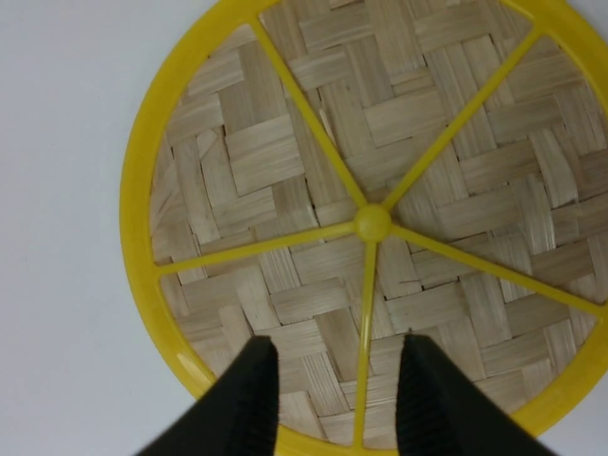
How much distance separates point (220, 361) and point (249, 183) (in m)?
0.076

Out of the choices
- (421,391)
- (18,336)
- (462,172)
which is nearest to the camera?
(421,391)

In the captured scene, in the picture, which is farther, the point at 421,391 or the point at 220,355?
the point at 220,355

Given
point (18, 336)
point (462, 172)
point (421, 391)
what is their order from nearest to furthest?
1. point (421, 391)
2. point (462, 172)
3. point (18, 336)

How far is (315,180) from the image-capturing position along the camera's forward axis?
22.2 centimetres

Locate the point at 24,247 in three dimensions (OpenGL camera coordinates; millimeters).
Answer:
(-127, -9, -267)

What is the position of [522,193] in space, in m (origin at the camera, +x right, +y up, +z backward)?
(0.083, 0.013, -0.215)

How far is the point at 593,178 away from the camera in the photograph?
216mm

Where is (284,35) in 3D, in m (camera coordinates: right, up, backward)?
(-0.008, 0.078, -0.233)

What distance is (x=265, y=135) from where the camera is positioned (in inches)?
9.01

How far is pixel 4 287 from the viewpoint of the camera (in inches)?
10.60

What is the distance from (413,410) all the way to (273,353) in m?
0.028

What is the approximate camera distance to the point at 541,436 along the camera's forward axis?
0.238 m

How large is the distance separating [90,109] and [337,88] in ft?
0.370

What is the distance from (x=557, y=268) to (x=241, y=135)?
0.134 meters

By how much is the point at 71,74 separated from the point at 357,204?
0.143 m

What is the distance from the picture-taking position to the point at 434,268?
218mm

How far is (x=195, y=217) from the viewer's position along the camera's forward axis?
0.778 ft

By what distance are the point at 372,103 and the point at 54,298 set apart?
168mm

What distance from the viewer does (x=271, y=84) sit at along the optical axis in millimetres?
230

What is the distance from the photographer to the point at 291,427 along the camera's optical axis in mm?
239

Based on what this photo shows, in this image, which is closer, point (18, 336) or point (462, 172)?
point (462, 172)
